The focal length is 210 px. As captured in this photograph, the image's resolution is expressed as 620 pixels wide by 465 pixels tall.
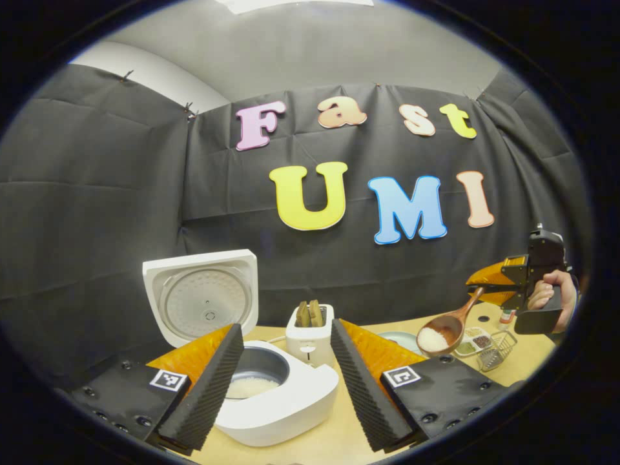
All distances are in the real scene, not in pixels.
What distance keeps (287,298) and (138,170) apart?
3.334 ft

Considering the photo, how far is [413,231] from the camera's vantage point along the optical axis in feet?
2.740

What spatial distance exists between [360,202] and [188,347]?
878 millimetres

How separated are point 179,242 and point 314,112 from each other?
1.073 m

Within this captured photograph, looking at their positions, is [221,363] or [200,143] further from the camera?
[200,143]

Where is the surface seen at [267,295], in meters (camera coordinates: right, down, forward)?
(-0.199, 0.343, 0.922)

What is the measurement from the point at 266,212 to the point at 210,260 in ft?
1.931

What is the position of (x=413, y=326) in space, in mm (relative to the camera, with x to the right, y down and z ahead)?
(454, 443, 709)

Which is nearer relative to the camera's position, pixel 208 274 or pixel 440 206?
pixel 208 274

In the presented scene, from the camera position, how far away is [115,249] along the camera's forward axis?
21.55 inches

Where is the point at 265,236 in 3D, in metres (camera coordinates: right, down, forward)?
(-0.204, 0.019, 0.931)

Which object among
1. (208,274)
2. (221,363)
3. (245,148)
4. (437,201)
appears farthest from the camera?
(245,148)

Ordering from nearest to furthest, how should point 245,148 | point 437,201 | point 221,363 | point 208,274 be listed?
point 221,363
point 208,274
point 437,201
point 245,148

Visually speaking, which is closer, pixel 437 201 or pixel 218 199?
pixel 437 201

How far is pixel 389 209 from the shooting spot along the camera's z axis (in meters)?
0.853

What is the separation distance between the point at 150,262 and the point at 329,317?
53.2 centimetres

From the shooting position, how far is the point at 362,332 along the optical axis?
11.9 cm

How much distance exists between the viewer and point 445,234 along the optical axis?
81.6 centimetres

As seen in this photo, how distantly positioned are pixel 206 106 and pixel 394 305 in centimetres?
268.5

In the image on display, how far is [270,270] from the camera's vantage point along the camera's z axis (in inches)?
36.34

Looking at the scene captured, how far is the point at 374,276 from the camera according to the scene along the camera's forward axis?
868 millimetres

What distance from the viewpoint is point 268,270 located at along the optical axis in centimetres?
92.4

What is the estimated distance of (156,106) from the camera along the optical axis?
0.714m
